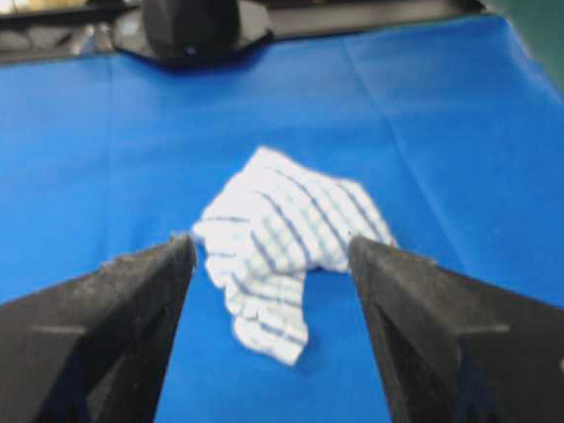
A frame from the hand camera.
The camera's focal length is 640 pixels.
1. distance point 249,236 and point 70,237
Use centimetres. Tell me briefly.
Looks like 17.9 cm.
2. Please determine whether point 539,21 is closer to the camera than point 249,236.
No.
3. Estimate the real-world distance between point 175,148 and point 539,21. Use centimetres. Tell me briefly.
48.2 cm
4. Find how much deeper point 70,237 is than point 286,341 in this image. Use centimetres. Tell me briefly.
The gap is 10.9 cm.
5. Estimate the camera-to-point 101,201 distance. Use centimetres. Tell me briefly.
Somewhere near 57.2 cm.
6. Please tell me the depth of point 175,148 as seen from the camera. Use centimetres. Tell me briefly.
Depth: 63.5 cm.
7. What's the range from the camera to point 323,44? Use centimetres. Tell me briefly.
Somewhere near 81.8 cm.
